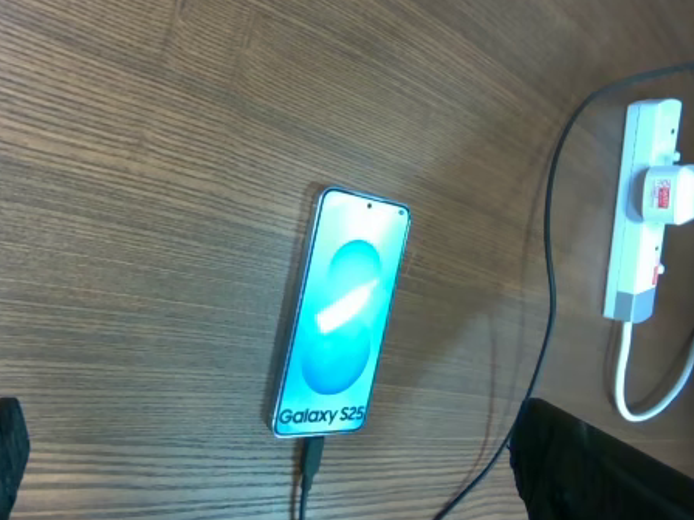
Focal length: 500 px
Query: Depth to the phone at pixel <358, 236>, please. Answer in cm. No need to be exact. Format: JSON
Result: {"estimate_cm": 29}
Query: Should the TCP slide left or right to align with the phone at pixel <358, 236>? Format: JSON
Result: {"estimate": "right"}
